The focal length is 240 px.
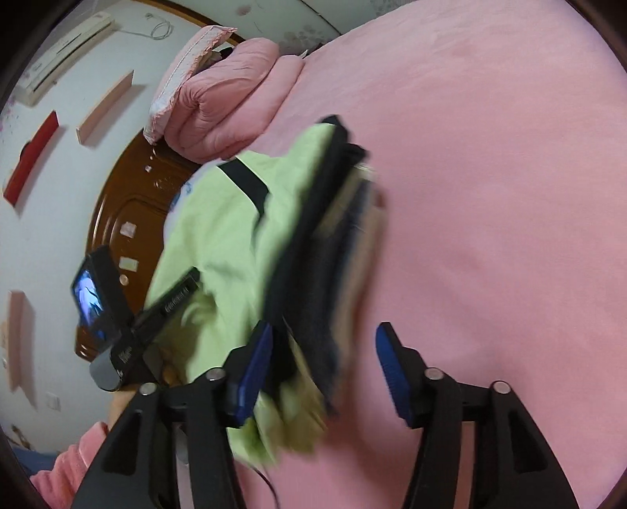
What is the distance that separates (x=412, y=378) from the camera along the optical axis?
0.249 ft

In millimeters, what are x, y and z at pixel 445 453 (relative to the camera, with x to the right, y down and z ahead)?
(35, 48, 43)

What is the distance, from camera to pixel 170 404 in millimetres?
64

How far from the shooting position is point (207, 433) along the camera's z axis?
0.168 ft

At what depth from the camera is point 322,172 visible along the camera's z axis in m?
0.129

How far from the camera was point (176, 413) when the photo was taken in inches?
2.46

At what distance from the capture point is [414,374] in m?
0.077

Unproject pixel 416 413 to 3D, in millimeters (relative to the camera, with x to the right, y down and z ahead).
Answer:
(34, 46, 64)

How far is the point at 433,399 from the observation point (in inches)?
2.59

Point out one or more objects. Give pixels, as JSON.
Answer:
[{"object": "pink sleeve", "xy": [71, 462]}, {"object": "pink bed sheet", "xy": [490, 196]}, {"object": "air conditioner", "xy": [67, 47]}]

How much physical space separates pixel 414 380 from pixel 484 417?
0.109 ft

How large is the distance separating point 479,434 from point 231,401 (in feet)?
0.293

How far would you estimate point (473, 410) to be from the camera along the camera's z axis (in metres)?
0.061
